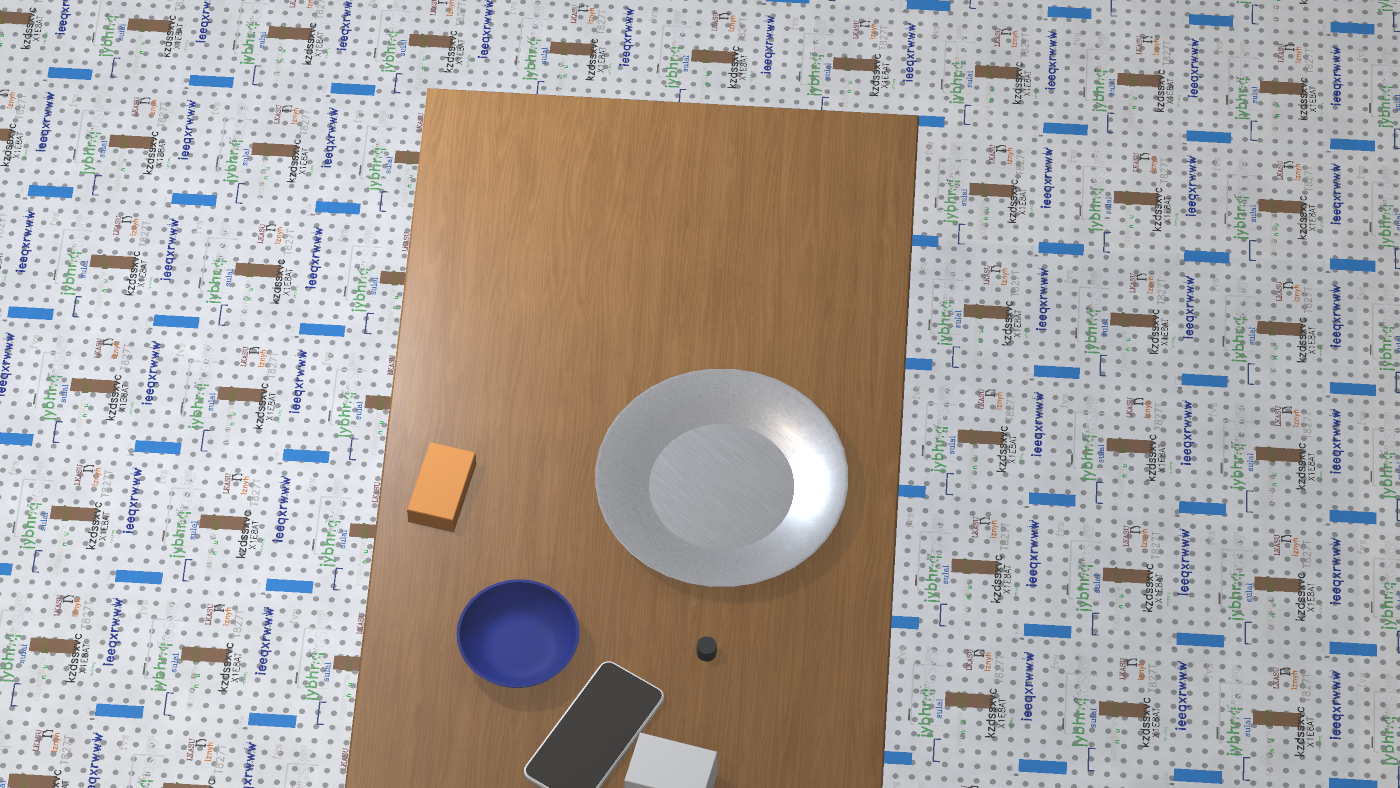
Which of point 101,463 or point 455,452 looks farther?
point 101,463

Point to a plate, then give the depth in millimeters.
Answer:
(721, 477), 4906 millimeters

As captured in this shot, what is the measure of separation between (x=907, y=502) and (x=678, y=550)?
0.834m

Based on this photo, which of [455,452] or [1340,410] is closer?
[455,452]

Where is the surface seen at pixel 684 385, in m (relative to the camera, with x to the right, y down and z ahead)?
(-0.016, -0.009, 4.944)

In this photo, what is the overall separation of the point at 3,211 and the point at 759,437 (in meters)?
1.312

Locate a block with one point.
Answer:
(441, 487)

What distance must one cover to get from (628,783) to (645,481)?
1.178ft

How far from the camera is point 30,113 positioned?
5.933 m

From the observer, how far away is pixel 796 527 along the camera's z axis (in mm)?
4870

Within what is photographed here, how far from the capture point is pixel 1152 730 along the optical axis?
18.031 ft

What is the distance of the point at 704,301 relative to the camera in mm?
5020

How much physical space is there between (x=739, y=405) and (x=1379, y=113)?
130.7cm

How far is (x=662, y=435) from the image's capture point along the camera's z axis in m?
4.928

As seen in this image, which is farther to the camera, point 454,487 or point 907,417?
point 907,417

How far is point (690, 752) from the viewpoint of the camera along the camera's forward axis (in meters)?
4.696

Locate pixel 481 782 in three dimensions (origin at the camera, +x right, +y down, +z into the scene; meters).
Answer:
(-0.210, 0.374, 4.734)

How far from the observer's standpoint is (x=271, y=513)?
5.643 metres

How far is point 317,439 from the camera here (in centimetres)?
569.4
